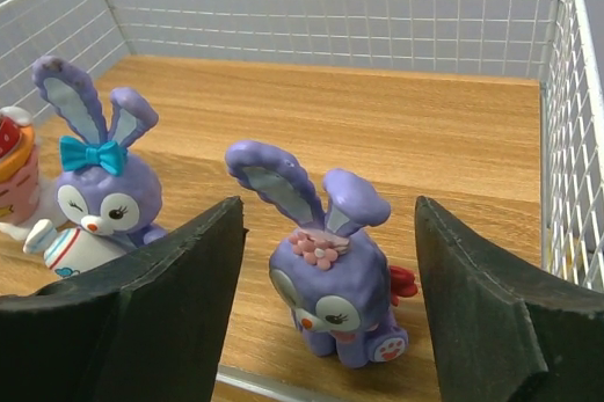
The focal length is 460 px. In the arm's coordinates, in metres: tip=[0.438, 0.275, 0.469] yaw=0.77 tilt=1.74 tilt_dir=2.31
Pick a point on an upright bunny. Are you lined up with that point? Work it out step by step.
Upright bunny: pixel (329, 282)
Where the gripper would land, going straight down: (346, 280)
Error right in the picture: about 0.002 m
Error up in the picture: about -0.033 m
Picture right, in the arm's axes = (cos(yaw), sin(yaw)) = (cos(0.77), sin(0.77)) = (0.718, 0.696)
Picture up, in the arm's axes = (-sin(yaw), cos(yaw)) = (-0.696, 0.718)
Move = error right * picture right + error up * picture up = 0.002 * (0.718, 0.696) + (-0.033) * (-0.696, 0.718) = (0.024, -0.022) m
Target = tip + move = (0.438, 0.275) + (0.024, -0.022) = (0.462, 0.253) m
Length of the move = sqrt(0.024^2 + (-0.022)^2) = 0.033 m
Lined up (within 0.02 m)? 0.033 >= 0.02, so no
